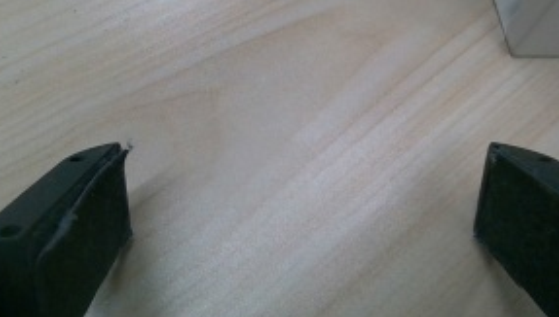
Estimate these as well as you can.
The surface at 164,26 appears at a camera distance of 5.6 inches.
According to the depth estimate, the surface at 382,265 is 4.4 inches from the camera.
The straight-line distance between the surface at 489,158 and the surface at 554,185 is 0.6 inches.
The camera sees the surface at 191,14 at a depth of 5.7 inches.
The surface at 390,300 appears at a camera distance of 4.3 inches.
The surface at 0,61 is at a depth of 5.2 inches.
